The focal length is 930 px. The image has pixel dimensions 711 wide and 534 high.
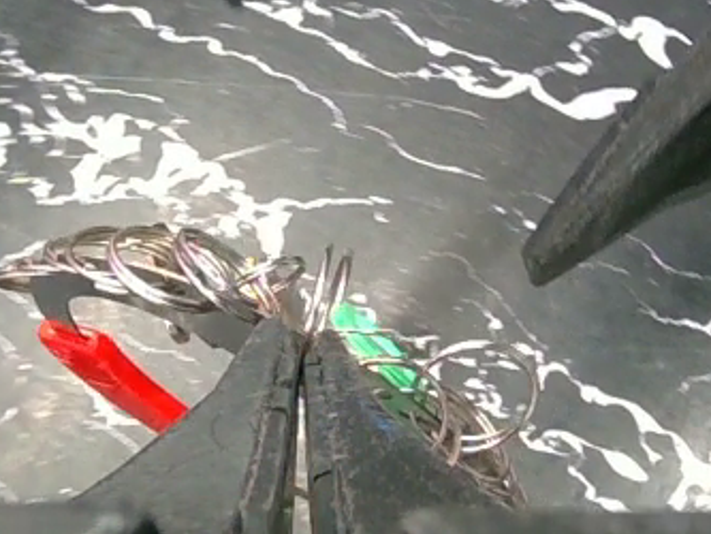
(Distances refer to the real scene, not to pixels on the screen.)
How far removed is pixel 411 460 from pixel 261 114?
1.031 feet

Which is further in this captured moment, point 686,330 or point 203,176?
point 203,176

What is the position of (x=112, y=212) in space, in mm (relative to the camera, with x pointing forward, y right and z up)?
(370, -99, 22)

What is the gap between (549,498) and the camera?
317mm

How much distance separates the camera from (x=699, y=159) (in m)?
0.155

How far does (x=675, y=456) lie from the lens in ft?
1.058

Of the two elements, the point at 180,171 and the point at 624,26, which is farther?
the point at 624,26

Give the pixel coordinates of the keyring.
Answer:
(161, 270)

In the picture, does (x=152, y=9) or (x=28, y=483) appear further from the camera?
(x=152, y=9)

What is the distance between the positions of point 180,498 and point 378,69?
338mm

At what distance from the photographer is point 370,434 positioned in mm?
96

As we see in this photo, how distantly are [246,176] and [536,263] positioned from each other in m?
0.235

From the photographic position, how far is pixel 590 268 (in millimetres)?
354

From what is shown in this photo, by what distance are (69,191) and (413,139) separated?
0.470 ft

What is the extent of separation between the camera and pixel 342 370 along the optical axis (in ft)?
0.385

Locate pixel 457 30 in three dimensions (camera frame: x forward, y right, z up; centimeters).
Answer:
(40.5, 4.5, 10.4)

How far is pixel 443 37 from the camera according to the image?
40.5 cm

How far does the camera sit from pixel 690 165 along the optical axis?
0.506 feet
